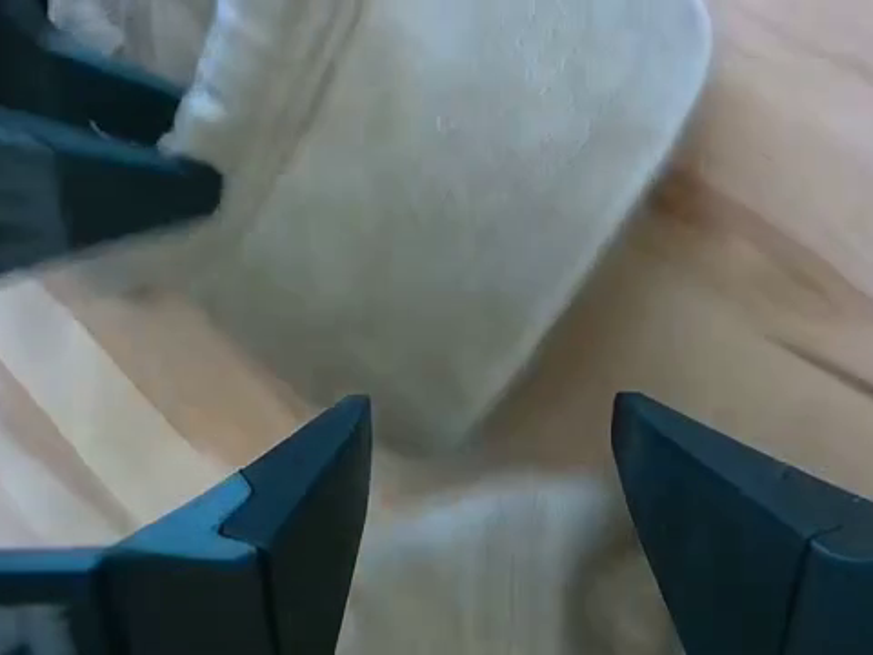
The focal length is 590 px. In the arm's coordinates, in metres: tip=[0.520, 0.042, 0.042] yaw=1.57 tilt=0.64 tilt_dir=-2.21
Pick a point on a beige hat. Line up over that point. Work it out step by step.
Beige hat: pixel (451, 201)
Where the gripper would land: (579, 405)
Gap right in the picture ~ -0.034 m
Gap up in the picture ~ 0.053 m
Picture right, in the arm's axes = (cos(yaw), sin(yaw)) = (cos(1.57), sin(1.57)) = (0.001, 1.000)
Picture up, in the arm's axes = (-sin(yaw), cos(yaw)) = (-1.000, 0.001)
Move = gap right * picture right + gap up * picture up = -0.034 * (0.001, 1.000) + 0.053 * (-1.000, 0.001) = (-0.053, -0.034) m
Target = tip + move = (0.520, 0.042) + (-0.053, -0.034) = (0.467, 0.008) m
Distance to move = sqrt((-0.053)**2 + (-0.034)**2) = 0.063 m
Lined up before the move (within 0.02 m)? 0.063 >= 0.02, so no
